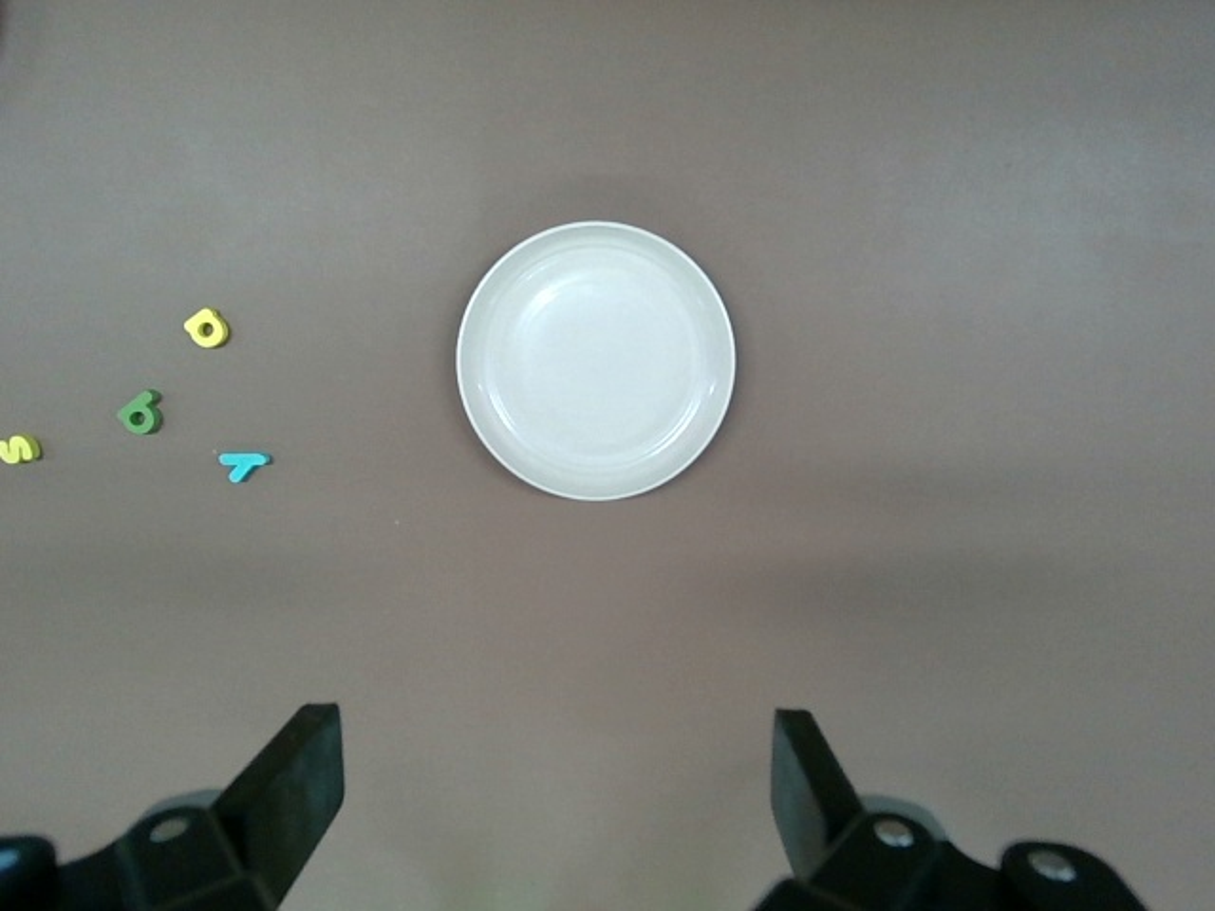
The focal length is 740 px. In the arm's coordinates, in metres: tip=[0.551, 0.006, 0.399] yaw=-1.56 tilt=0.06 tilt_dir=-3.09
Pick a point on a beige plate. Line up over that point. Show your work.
Beige plate: at (598, 363)
Going straight down, the gripper lands at: (591, 444)
Error right in the image ≈ 0.006 m
Error up in the image ≈ 0.061 m
Image right, in the arm's axes = (cos(yaw), sin(yaw)) = (cos(-1.56), sin(-1.56)) = (0.011, -1.000)
Image up, in the arm's axes = (-sin(yaw), cos(yaw)) = (1.000, 0.011)
Move = error right × image right + error up × image up = 0.006 × (0.011, -1.000) + 0.061 × (1.000, 0.011) = (0.061, -0.005) m
Target = tip + move = (0.551, 0.006) + (0.061, -0.005) = (0.612, 0.001) m
Length of the move = √(0.061² + (-0.005)²) = 0.061 m
Lined up to begin with (within 0.02 m)? 0.061 ≥ 0.02, so no
